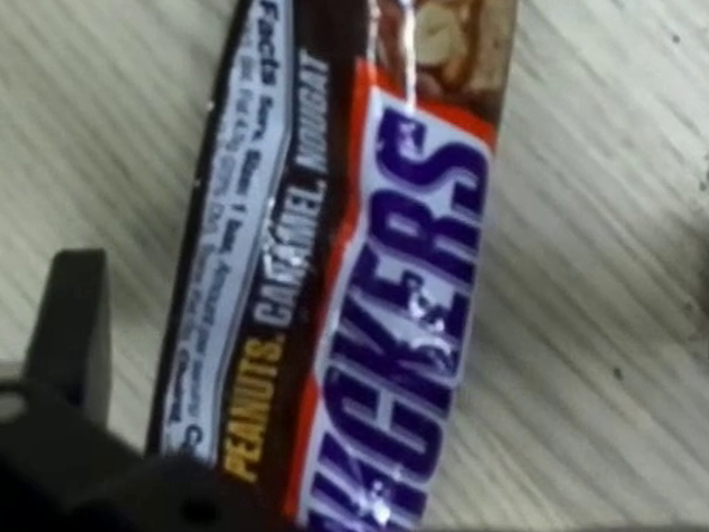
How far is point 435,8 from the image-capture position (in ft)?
0.455

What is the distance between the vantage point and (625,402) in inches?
7.09

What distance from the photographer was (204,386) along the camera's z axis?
15.6 cm

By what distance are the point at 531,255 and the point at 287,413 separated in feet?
0.148

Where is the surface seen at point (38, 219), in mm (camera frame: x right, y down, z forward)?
(-48, -7, 167)

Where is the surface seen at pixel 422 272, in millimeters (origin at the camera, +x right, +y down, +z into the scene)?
(9, 1, 151)

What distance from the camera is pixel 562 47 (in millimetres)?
168

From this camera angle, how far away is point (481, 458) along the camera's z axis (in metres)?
0.180

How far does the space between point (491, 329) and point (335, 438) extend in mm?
33

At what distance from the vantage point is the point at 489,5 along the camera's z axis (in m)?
0.143

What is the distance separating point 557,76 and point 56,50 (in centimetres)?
7.4

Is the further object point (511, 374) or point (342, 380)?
point (511, 374)

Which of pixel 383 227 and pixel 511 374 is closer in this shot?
pixel 383 227

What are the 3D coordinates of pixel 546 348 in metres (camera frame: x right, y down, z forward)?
(0.028, 0.012, 0.177)

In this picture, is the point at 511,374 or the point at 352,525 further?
the point at 511,374

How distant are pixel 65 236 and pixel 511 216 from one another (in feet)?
0.219

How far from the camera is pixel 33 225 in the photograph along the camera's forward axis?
167mm

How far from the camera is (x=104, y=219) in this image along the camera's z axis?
0.168 metres

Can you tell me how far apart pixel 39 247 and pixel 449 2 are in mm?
72

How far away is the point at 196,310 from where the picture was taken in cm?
15.7

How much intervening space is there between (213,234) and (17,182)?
0.109ft
